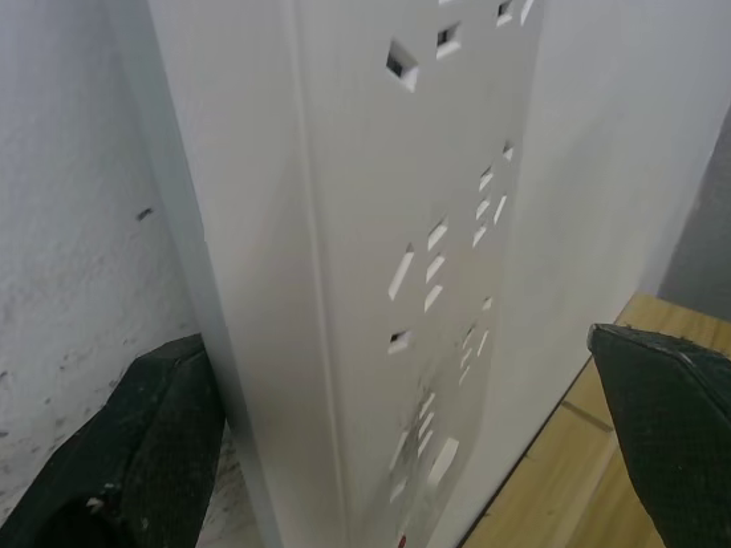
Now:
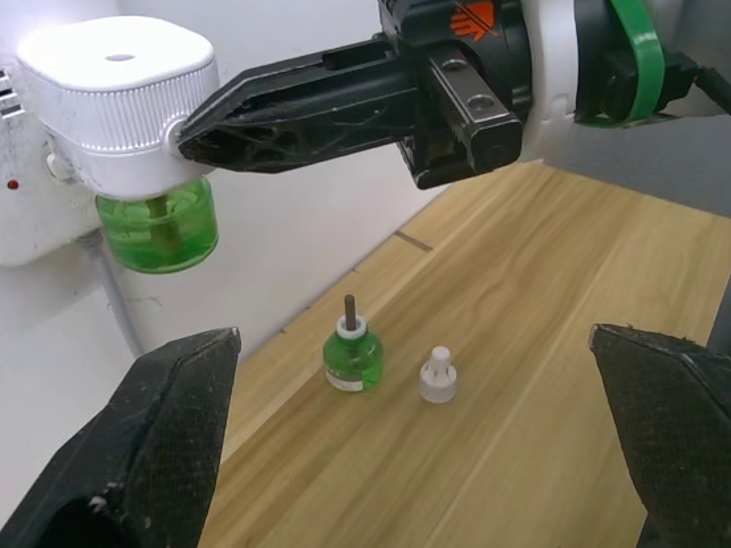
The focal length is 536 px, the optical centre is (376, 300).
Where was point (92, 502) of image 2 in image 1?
on the gripper
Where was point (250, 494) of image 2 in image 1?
out of view
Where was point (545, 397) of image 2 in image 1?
out of view
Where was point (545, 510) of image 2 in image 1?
out of view
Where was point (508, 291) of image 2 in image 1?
out of view
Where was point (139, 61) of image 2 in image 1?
hidden
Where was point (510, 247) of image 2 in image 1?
hidden
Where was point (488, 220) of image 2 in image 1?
hidden
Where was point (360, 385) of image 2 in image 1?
out of view
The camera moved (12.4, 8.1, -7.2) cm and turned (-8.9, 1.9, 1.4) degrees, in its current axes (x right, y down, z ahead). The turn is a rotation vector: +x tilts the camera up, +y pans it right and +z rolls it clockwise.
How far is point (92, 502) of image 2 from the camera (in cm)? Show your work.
In image 1: it moves with the camera, so can't triangulate
Depth ≈ 5.7 cm
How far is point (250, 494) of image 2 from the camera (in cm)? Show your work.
In image 1: out of view, so can't triangulate
Depth ≈ 33.1 cm
